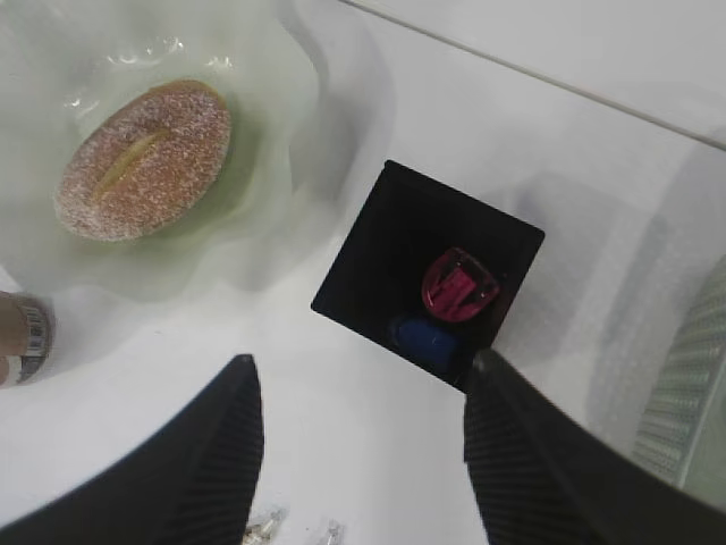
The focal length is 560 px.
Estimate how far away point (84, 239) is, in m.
0.330
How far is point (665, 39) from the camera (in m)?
0.342
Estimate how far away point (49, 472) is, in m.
0.335
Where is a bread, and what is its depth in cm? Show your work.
Pixel: (152, 159)
Edge pixels: (78, 233), (217, 94)
Size in pixels = √((217 - 78)² + (233 - 94)²) = 197 px
Physical size ≈ 11.3 cm
Distance = focal length · physical size / size in pixels = 560 · 11.3 / 197 = 32.1 cm
